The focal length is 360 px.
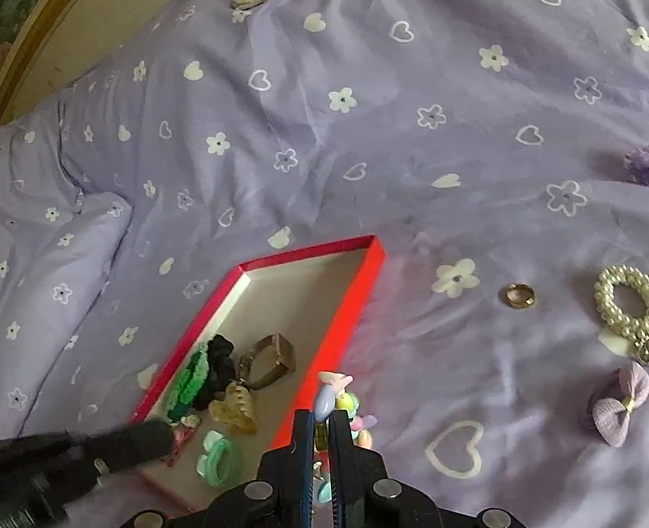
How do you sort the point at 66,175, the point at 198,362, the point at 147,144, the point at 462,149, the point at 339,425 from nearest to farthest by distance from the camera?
the point at 339,425, the point at 198,362, the point at 462,149, the point at 147,144, the point at 66,175

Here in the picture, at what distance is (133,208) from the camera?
0.78 metres

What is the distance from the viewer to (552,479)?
133 millimetres

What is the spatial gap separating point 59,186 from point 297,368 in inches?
36.86

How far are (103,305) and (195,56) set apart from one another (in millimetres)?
524

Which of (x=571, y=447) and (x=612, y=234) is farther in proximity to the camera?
(x=612, y=234)

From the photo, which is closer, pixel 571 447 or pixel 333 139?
pixel 571 447

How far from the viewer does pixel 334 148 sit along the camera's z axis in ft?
1.78

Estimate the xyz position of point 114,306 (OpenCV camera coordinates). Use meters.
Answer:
(-0.409, 0.068, 0.606)

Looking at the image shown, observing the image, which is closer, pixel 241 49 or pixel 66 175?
pixel 241 49

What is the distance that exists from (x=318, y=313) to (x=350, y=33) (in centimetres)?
44.9

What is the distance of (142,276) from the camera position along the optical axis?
63.1cm

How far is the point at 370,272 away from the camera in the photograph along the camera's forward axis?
32.8cm

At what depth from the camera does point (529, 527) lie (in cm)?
11.7

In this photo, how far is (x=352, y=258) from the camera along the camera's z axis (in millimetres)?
370

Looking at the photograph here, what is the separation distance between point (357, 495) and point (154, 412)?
339 mm

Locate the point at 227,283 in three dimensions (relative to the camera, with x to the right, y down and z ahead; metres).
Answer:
(-0.124, 0.023, 0.449)

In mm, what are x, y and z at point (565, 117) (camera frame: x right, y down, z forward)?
(315, -212, 369)

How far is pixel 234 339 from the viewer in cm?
38.0

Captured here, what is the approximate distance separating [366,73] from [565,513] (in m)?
0.57

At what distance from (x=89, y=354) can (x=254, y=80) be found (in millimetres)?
547

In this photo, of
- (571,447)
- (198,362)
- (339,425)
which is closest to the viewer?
(339,425)

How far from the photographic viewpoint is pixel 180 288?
0.52 meters
